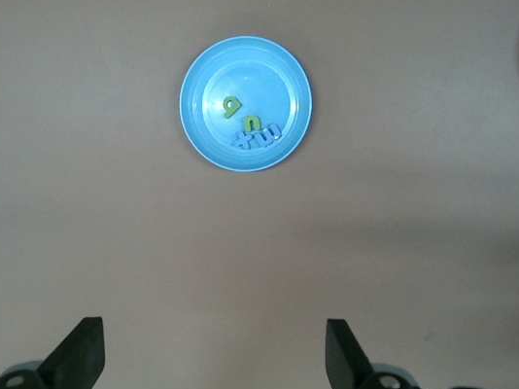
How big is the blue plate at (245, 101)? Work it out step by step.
Real size: about 19.8 cm
Opposite edges: (245, 36), (245, 170)
Size in the image = 170 - 36 = 134 px
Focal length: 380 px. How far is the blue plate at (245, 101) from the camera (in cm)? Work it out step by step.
Distance from the camera = focal length * real size / size in the image = 380 * 19.8 / 134 = 56.1 cm
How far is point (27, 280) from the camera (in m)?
0.668
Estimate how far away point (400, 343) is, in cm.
64.5
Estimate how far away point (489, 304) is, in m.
0.624
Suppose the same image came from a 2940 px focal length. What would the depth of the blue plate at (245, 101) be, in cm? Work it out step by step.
Distance from the camera = focal length * real size / size in the image = 2940 * 19.8 / 134 = 434.4 cm
